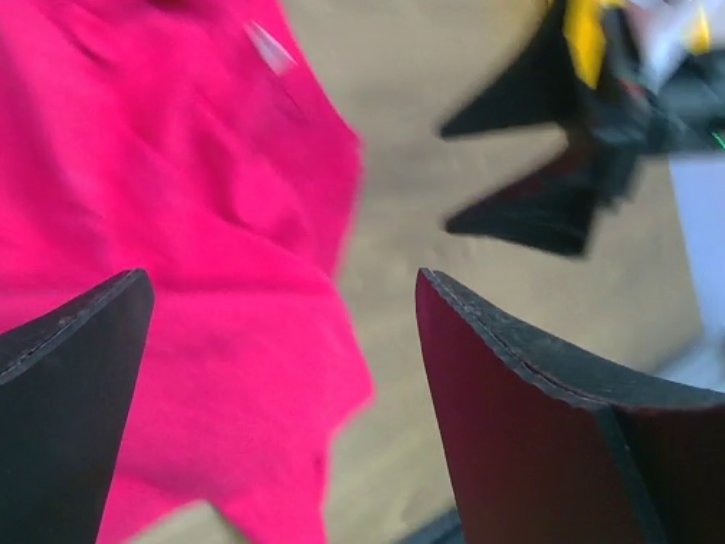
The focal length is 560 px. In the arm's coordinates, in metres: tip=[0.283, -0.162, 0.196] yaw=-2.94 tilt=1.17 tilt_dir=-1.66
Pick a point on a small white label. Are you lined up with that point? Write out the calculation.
Small white label: at (274, 52)
Where the gripper would land if it went straight down: (109, 305)
Offset right in the image ≈ 0.091 m
Offset up in the image ≈ 0.163 m
Image right, in the arm's axes = (cos(yaw), sin(yaw)) = (cos(-2.94), sin(-2.94)) = (-0.980, -0.200)
Image up, in the arm's axes = (-sin(yaw), cos(yaw)) = (0.200, -0.980)
Move = offset right · image right + offset up · image up = 0.091 · (-0.980, -0.200) + 0.163 · (0.200, -0.980) = (-0.057, -0.178) m
Goal = tip + move = (0.283, -0.162) + (-0.057, -0.178) = (0.226, -0.340) m
Length of the move = √((-0.057)² + (-0.178)²) = 0.187 m
Lined up (within 0.02 m)? 0.187 ≥ 0.02, so no
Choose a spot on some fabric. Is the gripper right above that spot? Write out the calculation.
Fabric: at (101, 124)
Where the gripper would land if it went straight down: (109, 305)
Offset right in the image ≈ -0.014 m
Offset up in the image ≈ 0.092 m
Image right, in the arm's axes = (cos(yaw), sin(yaw)) = (cos(-2.94), sin(-2.94)) = (-0.980, -0.200)
Image up, in the arm's axes = (-sin(yaw), cos(yaw)) = (0.200, -0.980)
Move = offset right · image right + offset up · image up = -0.014 · (-0.980, -0.200) + 0.092 · (0.200, -0.980) = (0.032, -0.087) m
Goal = tip + move = (0.283, -0.162) + (0.032, -0.087) = (0.315, -0.249) m
Length of the move = √(0.032² + (-0.087)²) = 0.093 m
Lined up (within 0.02 m)? 0.093 ≥ 0.02, so no
